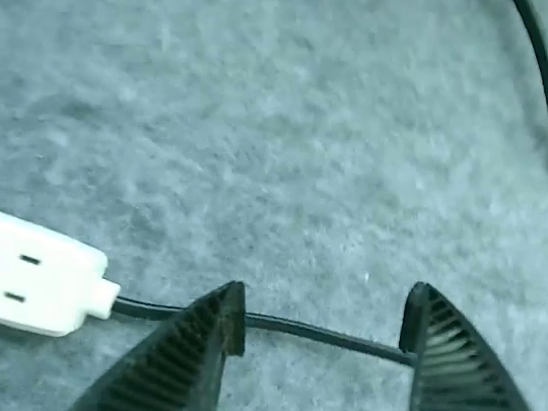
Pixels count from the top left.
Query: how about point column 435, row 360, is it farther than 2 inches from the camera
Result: yes
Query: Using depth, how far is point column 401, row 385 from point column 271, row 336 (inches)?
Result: 2 inches
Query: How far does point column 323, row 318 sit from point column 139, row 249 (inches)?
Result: 3 inches
